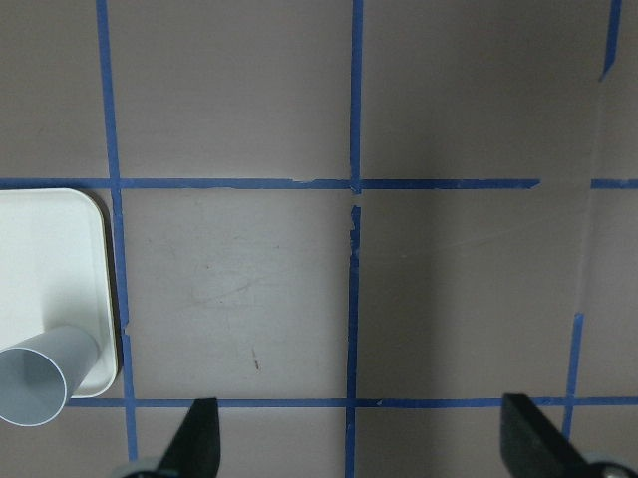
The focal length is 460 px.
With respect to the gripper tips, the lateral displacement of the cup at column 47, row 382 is 11.4 inches left.
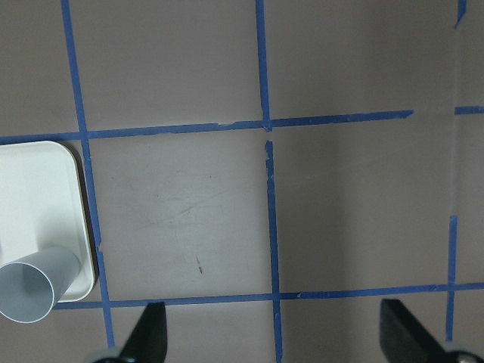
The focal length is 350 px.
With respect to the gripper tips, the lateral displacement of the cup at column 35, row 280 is 11.4 inches left.
